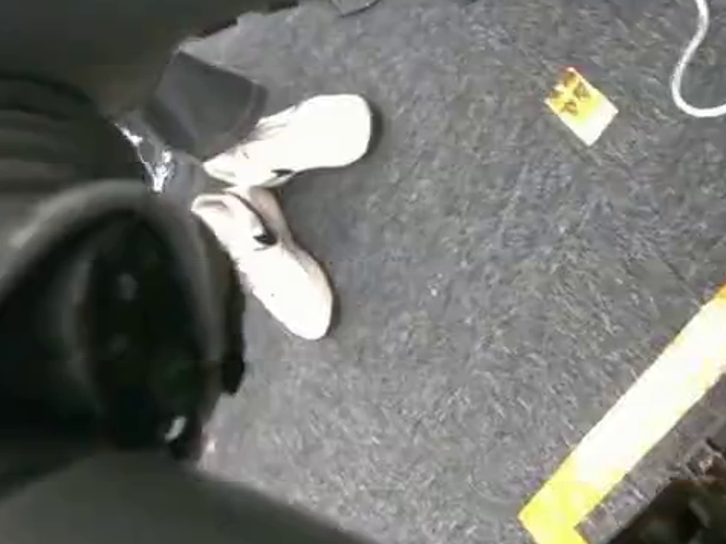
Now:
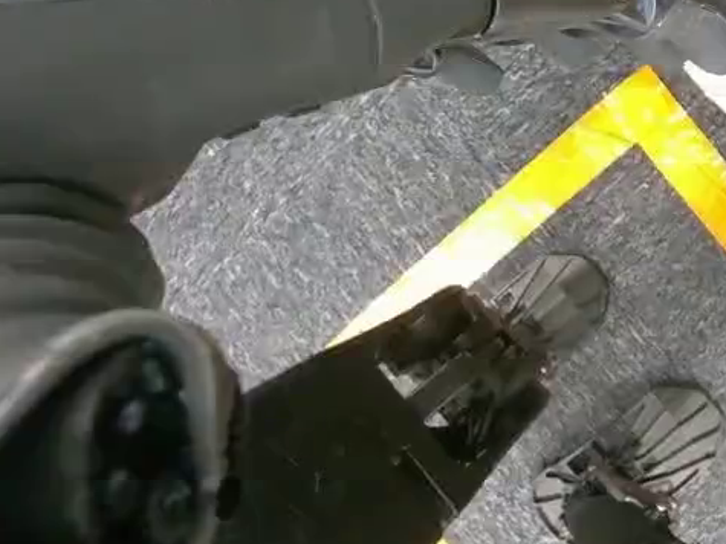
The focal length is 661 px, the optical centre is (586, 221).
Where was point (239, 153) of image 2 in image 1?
[457, 291]
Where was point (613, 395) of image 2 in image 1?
out of view
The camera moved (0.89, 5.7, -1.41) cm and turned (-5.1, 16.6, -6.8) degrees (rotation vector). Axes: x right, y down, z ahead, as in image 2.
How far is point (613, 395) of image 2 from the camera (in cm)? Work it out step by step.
Match in image 1: out of view, so can't triangulate
Estimated depth: about 61.8 cm
